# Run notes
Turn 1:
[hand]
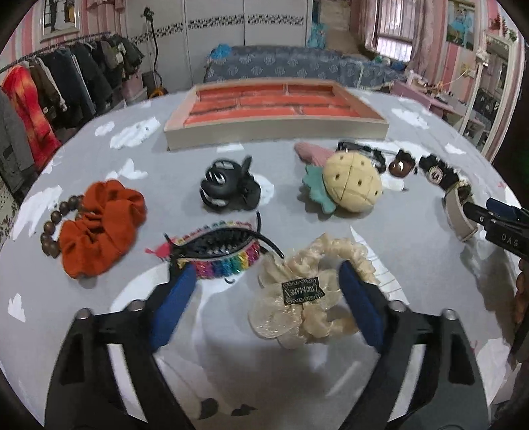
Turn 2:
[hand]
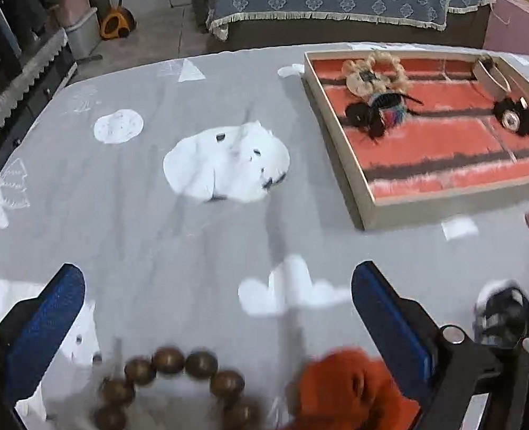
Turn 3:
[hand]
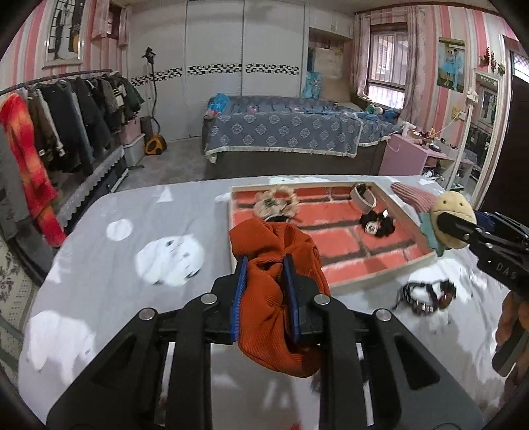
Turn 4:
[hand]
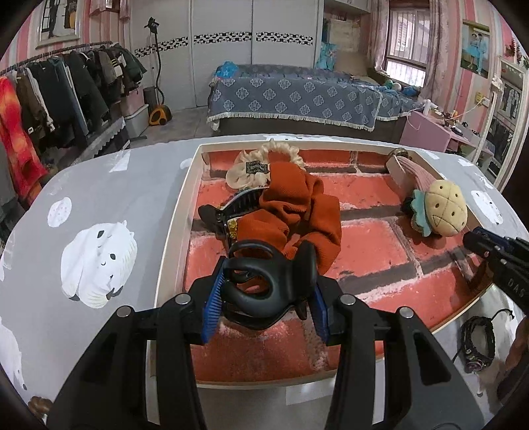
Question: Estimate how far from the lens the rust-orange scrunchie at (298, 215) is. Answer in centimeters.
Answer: 14.1 cm

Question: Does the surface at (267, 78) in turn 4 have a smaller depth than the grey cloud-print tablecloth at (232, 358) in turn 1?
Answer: no

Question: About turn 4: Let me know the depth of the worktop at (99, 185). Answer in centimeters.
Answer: 22.4 cm

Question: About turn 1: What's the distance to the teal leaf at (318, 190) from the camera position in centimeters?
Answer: 17.6 cm

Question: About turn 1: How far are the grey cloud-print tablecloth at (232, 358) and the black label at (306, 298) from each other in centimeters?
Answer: 6.0 cm

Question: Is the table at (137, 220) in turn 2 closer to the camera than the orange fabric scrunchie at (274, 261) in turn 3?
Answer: no

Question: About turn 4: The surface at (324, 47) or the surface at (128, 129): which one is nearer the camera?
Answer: the surface at (128, 129)

